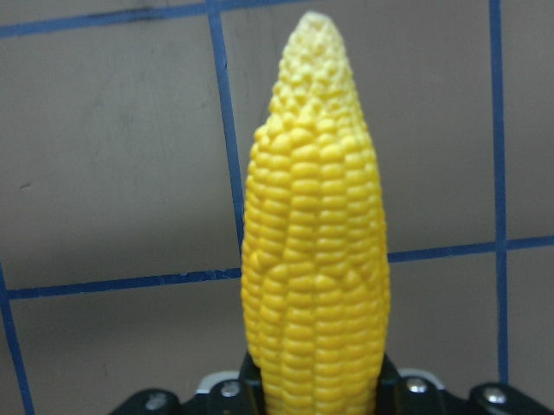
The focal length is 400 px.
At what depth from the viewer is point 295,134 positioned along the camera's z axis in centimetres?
10.0

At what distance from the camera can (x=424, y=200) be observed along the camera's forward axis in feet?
1.20

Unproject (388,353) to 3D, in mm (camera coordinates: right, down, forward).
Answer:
(105, 143, 390)

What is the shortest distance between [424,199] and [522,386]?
21.5cm

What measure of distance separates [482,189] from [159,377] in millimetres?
357

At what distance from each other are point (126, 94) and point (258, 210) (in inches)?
11.74

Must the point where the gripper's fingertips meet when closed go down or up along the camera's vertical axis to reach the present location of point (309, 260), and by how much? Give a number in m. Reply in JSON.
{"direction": "up", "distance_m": 0.045}

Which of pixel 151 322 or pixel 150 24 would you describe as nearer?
pixel 150 24

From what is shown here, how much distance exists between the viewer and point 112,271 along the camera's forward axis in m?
0.38

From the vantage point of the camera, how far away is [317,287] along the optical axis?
0.10 m

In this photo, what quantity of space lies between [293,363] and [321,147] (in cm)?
5.9

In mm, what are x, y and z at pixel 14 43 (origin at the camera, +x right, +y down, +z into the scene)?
(-234, -144, 350)

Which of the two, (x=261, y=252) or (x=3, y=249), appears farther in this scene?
(x=3, y=249)

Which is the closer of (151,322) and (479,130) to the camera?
(479,130)

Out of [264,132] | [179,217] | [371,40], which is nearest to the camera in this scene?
[264,132]

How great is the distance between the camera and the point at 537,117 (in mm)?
352

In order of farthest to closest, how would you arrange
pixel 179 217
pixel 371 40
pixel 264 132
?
pixel 179 217
pixel 371 40
pixel 264 132

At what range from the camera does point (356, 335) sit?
107mm

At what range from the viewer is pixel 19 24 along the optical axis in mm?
347

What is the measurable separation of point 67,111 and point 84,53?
0.05 m

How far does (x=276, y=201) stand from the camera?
0.335 feet

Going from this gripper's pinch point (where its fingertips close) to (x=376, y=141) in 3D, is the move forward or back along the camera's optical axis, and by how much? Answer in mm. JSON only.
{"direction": "forward", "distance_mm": 197}

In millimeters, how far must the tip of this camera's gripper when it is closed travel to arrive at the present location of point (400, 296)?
244

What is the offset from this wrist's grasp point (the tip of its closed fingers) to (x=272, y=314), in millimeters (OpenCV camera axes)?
(-14, -29, -51)

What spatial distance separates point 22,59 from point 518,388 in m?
0.56

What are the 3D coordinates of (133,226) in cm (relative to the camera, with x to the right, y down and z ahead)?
(-13.7, 1.9, 37.4)

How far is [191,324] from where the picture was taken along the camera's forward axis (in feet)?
1.27
